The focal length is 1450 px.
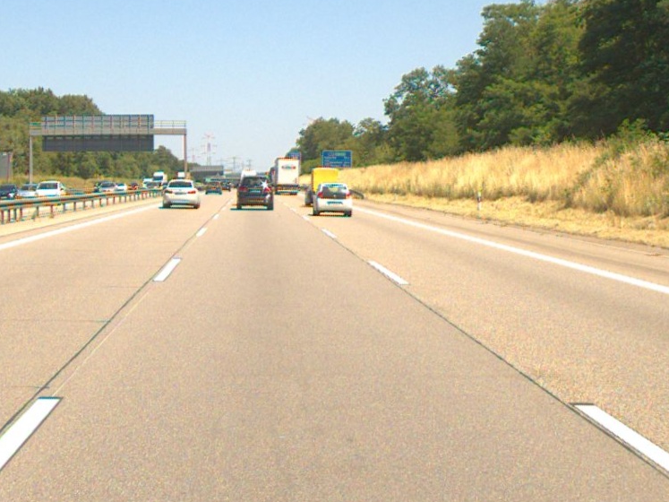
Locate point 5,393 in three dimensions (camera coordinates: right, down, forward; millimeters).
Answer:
(-2313, 955, 10165)

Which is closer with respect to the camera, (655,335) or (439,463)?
(439,463)

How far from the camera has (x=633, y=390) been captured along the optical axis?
10839 millimetres

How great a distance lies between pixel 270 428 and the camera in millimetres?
8985

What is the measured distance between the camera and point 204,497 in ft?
23.0

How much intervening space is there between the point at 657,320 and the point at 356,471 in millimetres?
9416

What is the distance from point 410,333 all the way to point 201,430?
6088 mm

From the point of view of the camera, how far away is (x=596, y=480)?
24.9 ft

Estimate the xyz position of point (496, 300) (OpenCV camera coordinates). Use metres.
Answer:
(2.08, 0.60, 18.79)

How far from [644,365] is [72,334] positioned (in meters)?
5.44

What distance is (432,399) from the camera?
1034 centimetres

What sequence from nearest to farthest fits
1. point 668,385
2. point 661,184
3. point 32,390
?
point 32,390 < point 668,385 < point 661,184

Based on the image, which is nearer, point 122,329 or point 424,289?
point 122,329

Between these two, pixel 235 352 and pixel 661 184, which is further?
pixel 661 184

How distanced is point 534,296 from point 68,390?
1037cm

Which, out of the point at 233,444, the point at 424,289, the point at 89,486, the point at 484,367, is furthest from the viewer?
the point at 424,289

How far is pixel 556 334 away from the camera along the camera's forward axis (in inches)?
583

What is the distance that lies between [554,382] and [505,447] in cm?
277

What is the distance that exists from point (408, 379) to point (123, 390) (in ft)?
7.53

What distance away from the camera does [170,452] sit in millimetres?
8179

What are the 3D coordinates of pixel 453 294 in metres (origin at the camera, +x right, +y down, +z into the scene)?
(1.61, 0.56, 19.82)

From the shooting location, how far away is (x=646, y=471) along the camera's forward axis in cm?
786

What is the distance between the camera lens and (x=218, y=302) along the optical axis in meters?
18.1
